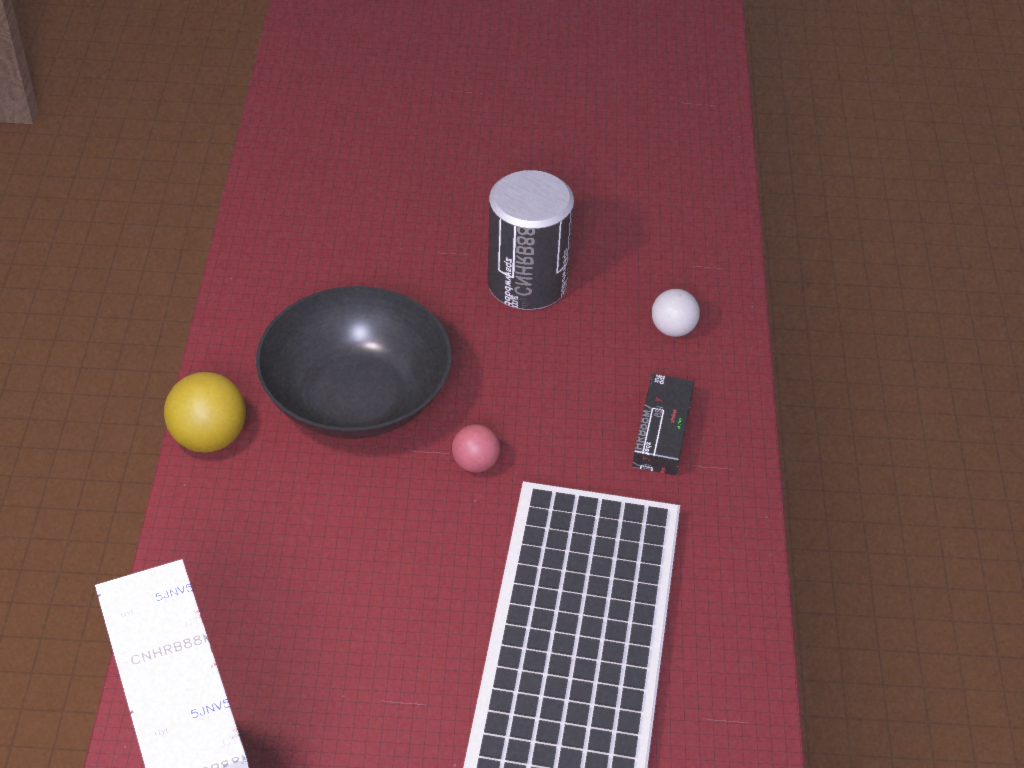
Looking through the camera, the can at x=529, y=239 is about 1.4 meters away.
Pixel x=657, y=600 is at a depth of 1.3 meters.
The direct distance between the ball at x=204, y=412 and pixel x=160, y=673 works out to 0.4 meters.
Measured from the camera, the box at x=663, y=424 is 1.4 meters away.
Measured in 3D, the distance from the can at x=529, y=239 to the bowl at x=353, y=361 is 0.2 meters.
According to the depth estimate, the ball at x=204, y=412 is 1.3 meters from the camera.
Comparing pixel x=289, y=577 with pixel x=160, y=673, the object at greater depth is pixel x=289, y=577.
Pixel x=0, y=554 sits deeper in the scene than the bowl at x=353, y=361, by 0.6 meters.
